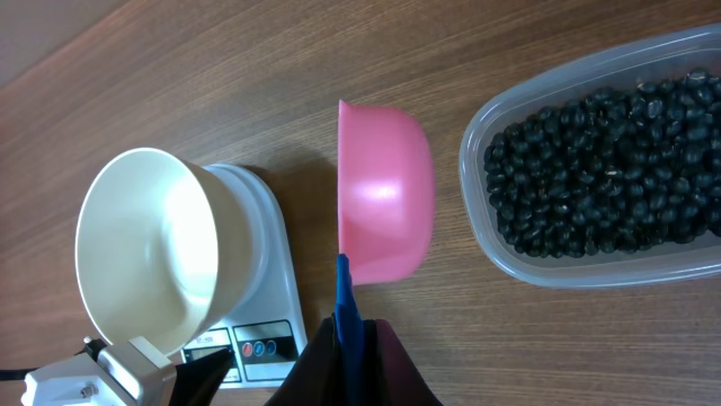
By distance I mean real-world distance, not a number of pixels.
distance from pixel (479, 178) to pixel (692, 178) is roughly 11 centimetres
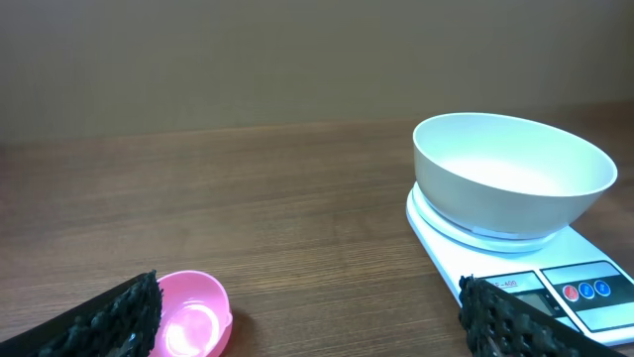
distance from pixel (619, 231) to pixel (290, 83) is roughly 50 centimetres
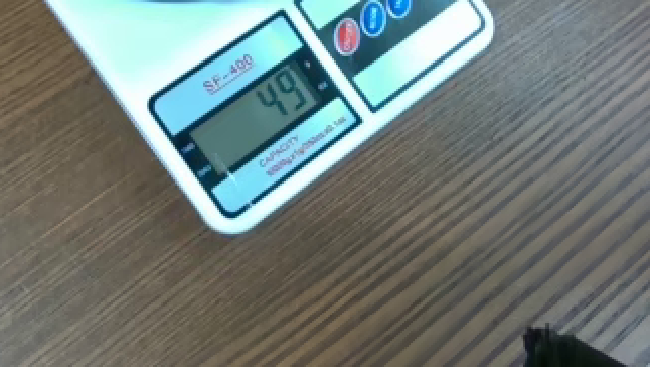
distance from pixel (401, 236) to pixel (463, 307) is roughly 4 centimetres
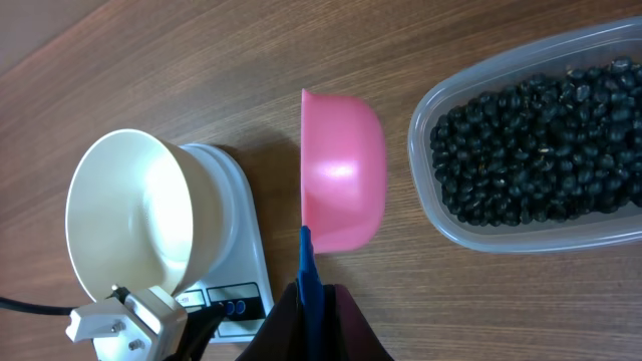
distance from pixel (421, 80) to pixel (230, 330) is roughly 31 centimetres
